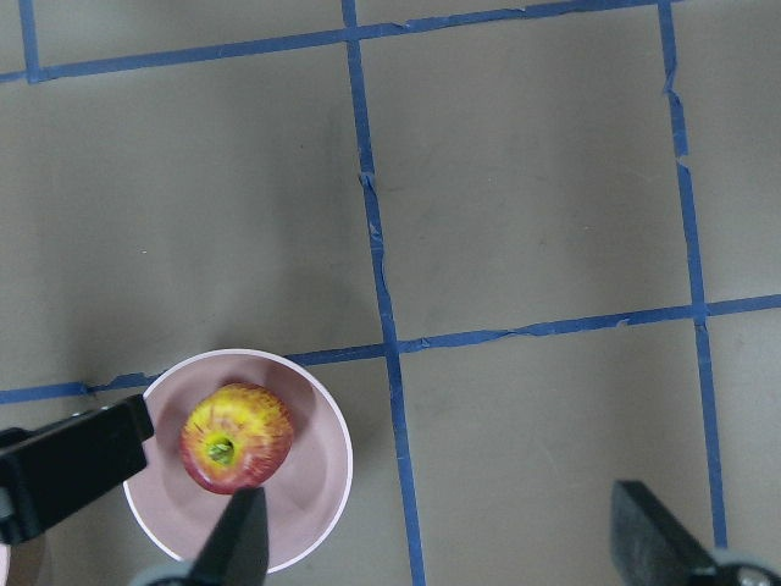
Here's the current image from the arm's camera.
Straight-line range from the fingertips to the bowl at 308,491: 30 cm.
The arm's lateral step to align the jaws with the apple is 11 cm left.
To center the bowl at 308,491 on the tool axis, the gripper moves 8 cm left and 12 cm down.
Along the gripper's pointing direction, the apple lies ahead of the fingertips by 20 cm.
